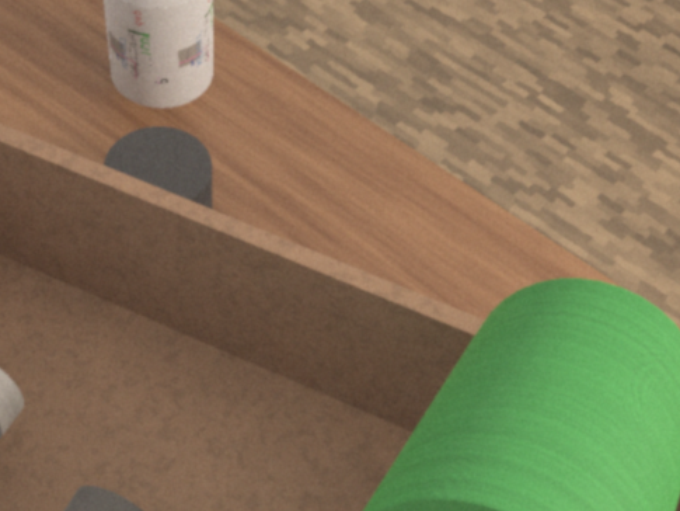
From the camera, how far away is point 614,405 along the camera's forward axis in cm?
33.0

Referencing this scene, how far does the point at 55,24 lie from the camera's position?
595mm

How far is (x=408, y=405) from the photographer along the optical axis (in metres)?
0.467

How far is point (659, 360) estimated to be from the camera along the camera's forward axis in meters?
0.356

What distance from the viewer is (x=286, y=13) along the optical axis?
1.510 metres

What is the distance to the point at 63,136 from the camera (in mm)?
556

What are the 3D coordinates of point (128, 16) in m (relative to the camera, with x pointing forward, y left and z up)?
(0.530, 0.084, 0.095)

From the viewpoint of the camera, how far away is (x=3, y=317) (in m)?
0.497

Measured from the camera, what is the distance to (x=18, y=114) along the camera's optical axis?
562 millimetres

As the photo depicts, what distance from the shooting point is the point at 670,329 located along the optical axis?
37.1cm

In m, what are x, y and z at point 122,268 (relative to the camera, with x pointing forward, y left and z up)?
(0.482, 0.079, -0.005)
